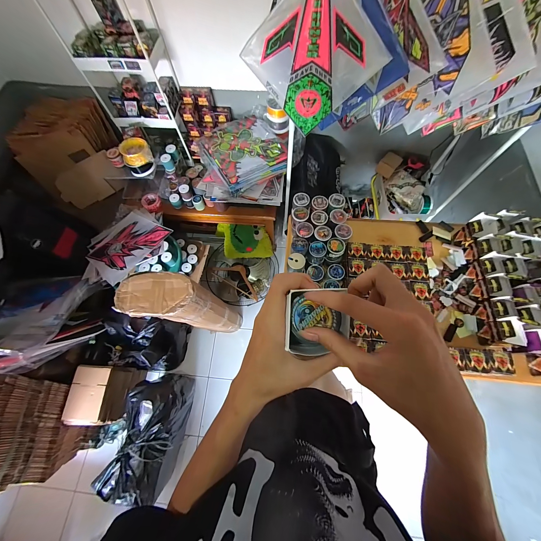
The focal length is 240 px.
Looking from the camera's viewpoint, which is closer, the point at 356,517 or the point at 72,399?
the point at 356,517

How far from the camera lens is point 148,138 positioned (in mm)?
1470

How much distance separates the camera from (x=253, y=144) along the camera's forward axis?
1.243m

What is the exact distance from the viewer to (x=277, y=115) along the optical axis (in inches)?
48.82

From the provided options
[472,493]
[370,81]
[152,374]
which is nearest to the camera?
[472,493]

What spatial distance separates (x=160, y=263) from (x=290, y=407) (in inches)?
39.82

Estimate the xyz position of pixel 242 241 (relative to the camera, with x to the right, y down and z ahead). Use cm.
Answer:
(-17.0, -18.1, 146.3)

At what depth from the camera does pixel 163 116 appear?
1197mm

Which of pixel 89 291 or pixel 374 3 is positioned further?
pixel 89 291

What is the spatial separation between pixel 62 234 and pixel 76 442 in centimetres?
106.1

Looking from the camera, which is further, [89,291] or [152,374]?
[152,374]

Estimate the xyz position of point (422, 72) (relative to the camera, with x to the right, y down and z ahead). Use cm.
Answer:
(49.7, -64.6, 77.2)

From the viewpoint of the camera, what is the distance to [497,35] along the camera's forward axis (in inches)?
26.50

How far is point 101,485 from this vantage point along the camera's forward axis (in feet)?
3.150

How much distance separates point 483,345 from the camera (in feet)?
2.391

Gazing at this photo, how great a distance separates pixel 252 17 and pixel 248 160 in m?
0.578

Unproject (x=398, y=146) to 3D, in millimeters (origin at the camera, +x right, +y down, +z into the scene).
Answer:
(780, -758, 1443)

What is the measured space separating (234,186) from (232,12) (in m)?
0.714

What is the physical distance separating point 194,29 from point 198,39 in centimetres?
3.6

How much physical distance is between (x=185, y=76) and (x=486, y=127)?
1383 millimetres

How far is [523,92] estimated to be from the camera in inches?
31.26

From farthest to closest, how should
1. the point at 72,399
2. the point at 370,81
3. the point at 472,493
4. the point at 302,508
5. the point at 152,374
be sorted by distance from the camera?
the point at 152,374 → the point at 72,399 → the point at 370,81 → the point at 302,508 → the point at 472,493

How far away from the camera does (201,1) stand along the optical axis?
3.225 ft
